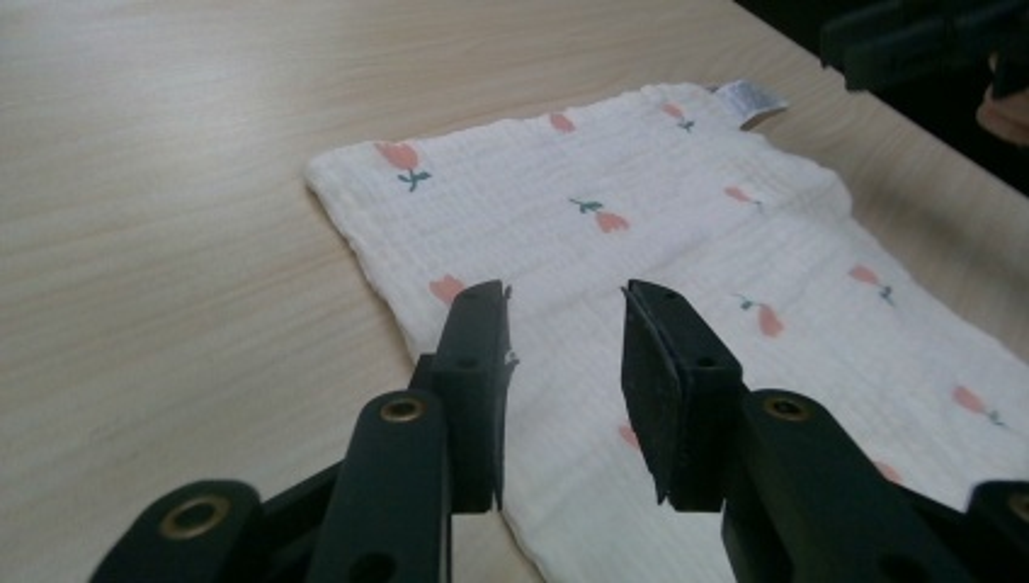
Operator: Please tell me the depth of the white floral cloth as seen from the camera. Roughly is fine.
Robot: 28 centimeters from the camera.
